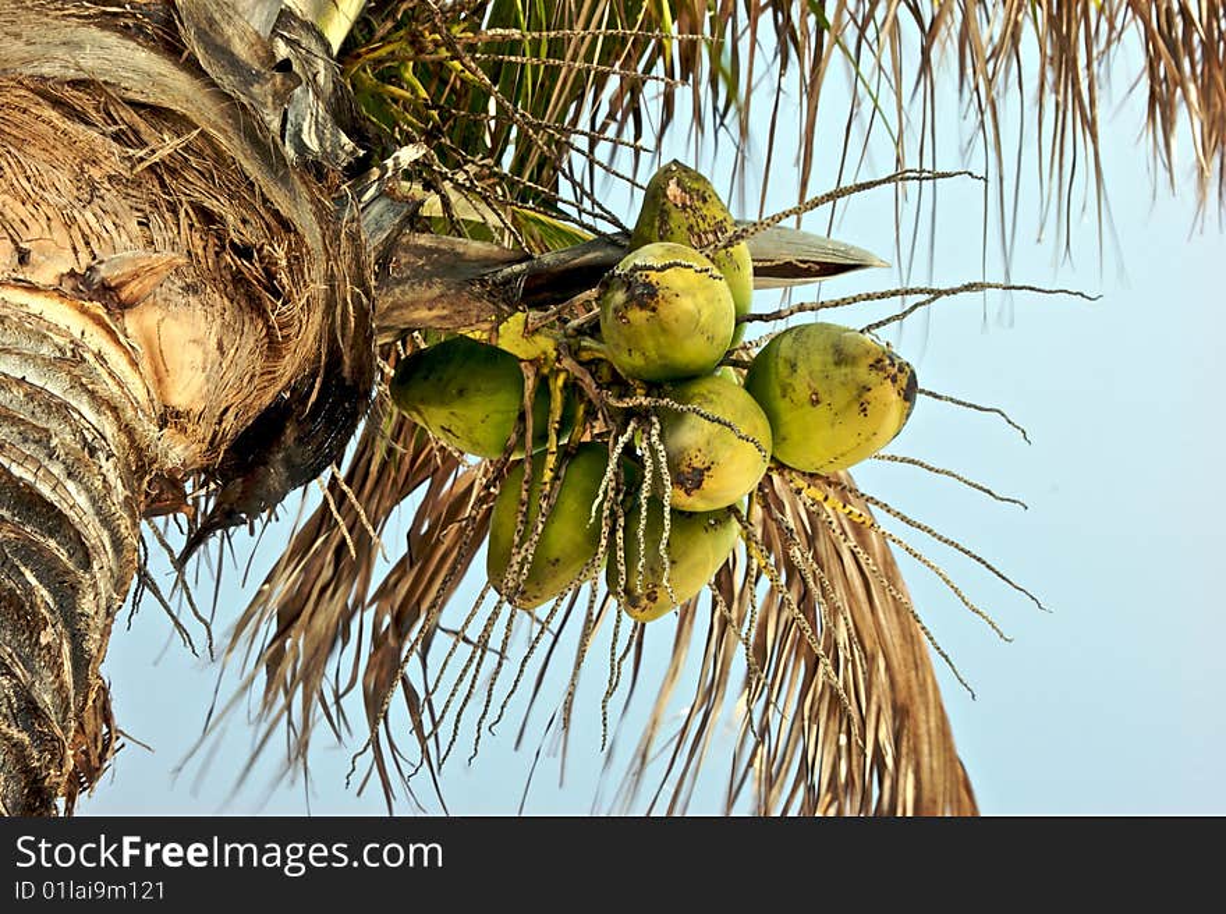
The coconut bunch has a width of 0.6 m.
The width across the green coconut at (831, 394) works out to 0.2 m.
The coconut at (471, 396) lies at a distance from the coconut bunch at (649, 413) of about 0.3 m.
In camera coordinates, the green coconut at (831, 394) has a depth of 2.7 m.
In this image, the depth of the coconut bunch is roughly 2.7 m.
